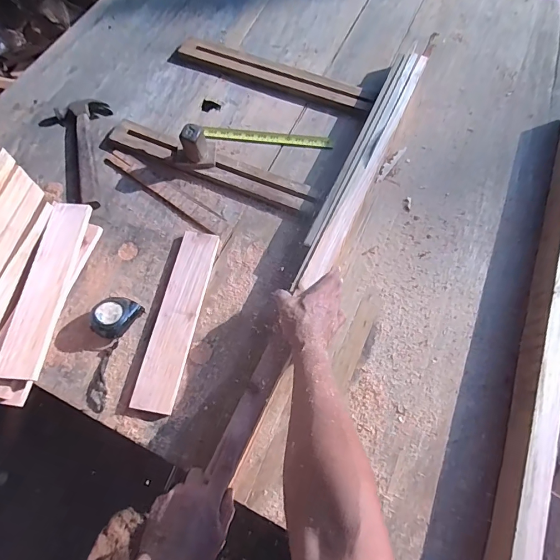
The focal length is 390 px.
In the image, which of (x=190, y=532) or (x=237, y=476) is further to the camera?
(x=237, y=476)

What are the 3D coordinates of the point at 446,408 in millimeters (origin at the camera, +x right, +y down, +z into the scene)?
(244, 188, 567)

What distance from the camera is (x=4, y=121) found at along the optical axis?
0.836 metres

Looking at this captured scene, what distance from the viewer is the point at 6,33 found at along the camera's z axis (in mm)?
2055

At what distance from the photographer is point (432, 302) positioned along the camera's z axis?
63.5 centimetres

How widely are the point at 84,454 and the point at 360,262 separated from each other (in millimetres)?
1133

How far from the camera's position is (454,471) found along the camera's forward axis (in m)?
0.533

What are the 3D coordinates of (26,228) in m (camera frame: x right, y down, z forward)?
(-0.412, -0.084, 0.630)

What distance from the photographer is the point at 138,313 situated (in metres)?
0.610

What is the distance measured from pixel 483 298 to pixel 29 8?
2659 mm

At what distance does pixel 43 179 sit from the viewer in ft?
2.465

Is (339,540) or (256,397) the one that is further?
(256,397)

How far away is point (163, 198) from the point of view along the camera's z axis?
0.726 m

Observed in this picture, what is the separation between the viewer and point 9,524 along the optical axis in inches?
43.04

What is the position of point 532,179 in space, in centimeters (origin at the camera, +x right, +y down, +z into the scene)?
(48.1, -19.1, 73.8)

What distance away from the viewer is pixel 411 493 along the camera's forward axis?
524mm

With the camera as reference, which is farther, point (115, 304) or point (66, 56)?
point (66, 56)

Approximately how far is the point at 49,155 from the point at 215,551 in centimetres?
76.5

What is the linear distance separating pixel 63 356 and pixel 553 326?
0.739m

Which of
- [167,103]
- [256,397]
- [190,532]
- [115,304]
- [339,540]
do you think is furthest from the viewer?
[167,103]

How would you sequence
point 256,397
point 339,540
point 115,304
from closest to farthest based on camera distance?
point 339,540 → point 256,397 → point 115,304

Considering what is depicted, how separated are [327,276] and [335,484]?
0.317 metres

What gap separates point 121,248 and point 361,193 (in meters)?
0.430
